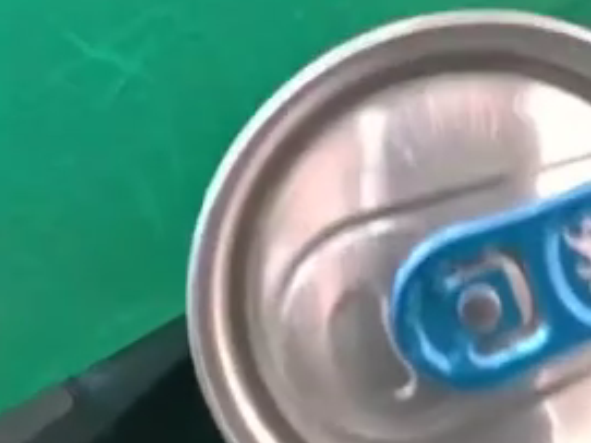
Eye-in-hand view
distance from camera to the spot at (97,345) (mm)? 209mm
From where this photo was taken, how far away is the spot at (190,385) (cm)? 8.3cm
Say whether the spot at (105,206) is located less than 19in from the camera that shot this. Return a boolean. True
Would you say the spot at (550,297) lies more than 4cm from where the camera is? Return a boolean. True
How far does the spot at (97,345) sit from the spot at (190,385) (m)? 0.134m
